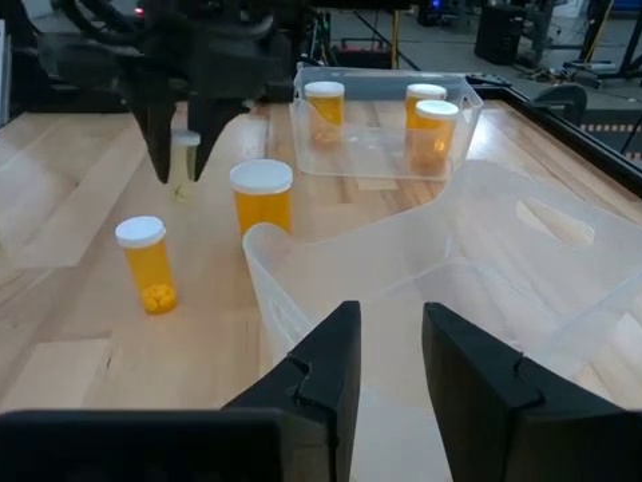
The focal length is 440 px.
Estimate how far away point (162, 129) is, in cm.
33.3
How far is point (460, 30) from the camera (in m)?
4.983
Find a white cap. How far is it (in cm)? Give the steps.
Position in the image: (261, 176)
Edges: (230, 176), (292, 176)
Size in pixels = 292 - 230 = 62 px
Real size: about 4.4 cm
Depth = focal length * real size / size in pixels = 440 * 4.4 / 62 = 31.2 cm
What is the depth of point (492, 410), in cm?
6.7
